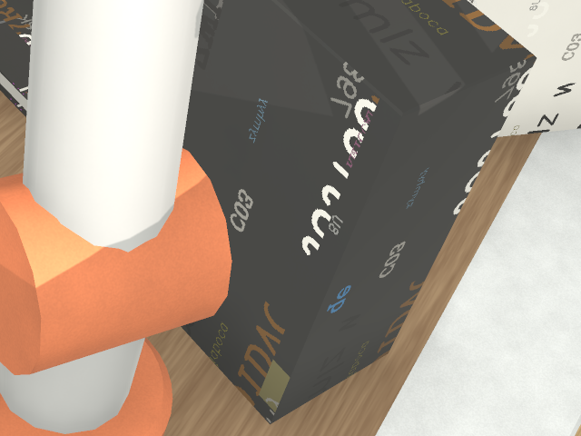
Measured point to point, the box seen at (337, 173) and pixel (380, 218) are 1.0 inches apart.
The box seen at (337, 173) is at a depth of 16.3 inches.
Pixel (183, 31) appears at a camera distance of 13.2 inches.
From pixel (174, 195) to pixel (301, 157) it is 2.4 inches.
